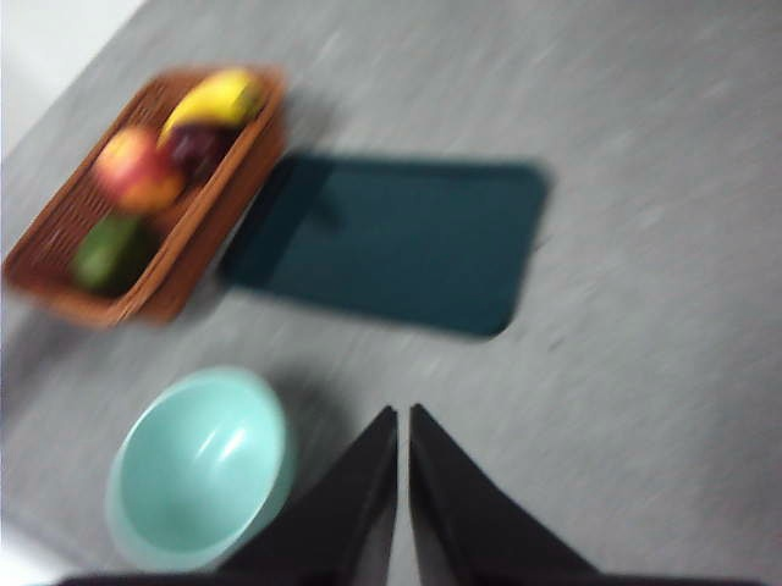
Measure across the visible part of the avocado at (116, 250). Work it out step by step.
Physical size: about 8.0 cm
Opposite edges: (87, 290), (141, 217)
Apparent size = sqrt((141 - 87)^2 + (290 - 217)^2) = 91 px
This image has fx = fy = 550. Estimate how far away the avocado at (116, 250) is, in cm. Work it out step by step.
Distance = focal length * physical size / apparent size = 550 * 8.0 / 91 = 48.4 cm
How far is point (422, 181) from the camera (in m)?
0.474
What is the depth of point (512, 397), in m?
0.356
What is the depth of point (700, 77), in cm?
44.0
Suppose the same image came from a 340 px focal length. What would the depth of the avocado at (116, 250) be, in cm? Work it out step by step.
Distance = focal length * physical size / apparent size = 340 * 8.0 / 91 = 29.9 cm
